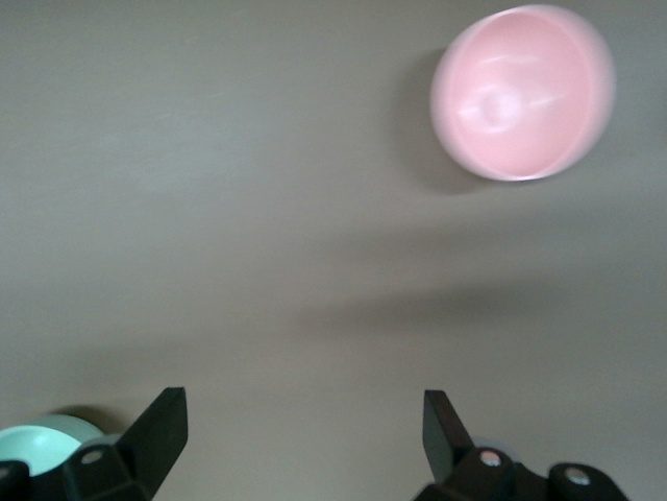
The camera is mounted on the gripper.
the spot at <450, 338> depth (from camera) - 41.9 cm
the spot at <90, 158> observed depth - 39.6 cm
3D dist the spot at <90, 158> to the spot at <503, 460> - 43.6 cm
